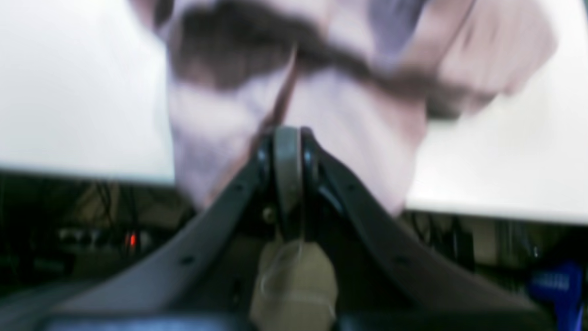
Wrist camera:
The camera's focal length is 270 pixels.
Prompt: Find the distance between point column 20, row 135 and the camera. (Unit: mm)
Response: About 166 mm

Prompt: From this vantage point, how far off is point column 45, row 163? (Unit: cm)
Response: About 16.7 cm

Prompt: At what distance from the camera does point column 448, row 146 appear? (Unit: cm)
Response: About 19.3 cm

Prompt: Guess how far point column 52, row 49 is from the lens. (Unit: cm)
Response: About 17.4 cm

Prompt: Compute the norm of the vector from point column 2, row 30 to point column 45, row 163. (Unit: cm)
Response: About 9.0 cm

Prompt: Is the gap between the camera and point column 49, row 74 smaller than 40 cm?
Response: Yep

